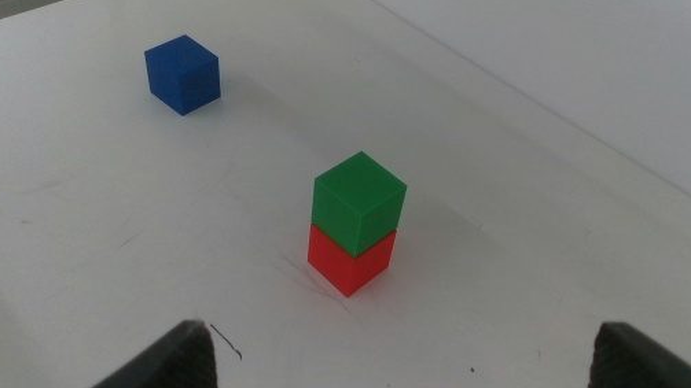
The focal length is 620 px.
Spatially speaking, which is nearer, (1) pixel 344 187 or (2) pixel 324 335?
(1) pixel 344 187

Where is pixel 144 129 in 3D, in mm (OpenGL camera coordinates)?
(-196, 63, -616)

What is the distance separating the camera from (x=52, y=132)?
0.599m

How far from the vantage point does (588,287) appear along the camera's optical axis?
54.5cm

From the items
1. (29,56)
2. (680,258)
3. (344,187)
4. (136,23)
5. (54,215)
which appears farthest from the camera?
(136,23)

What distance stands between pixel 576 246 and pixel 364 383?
0.252 m

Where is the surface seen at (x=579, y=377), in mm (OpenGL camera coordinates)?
(183, -145, -482)

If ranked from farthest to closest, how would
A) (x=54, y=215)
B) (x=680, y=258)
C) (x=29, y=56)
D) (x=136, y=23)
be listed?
(x=136, y=23) > (x=29, y=56) > (x=680, y=258) > (x=54, y=215)

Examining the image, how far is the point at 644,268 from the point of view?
1.866 feet

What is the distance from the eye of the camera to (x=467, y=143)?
659 millimetres

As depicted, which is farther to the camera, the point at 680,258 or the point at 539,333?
the point at 680,258

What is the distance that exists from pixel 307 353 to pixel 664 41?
1.461 feet

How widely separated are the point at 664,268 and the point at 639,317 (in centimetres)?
7.0

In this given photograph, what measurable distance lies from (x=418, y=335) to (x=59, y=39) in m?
0.511

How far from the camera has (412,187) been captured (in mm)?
606

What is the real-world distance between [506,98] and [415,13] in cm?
17.3

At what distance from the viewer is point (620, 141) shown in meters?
0.677

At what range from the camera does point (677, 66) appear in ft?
1.947

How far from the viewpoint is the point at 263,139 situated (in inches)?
24.68

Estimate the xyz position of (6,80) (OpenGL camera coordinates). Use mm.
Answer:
(-342, 115, -642)

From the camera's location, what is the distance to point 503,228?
0.582m

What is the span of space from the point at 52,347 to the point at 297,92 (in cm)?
35.8

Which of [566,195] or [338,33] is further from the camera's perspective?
[338,33]
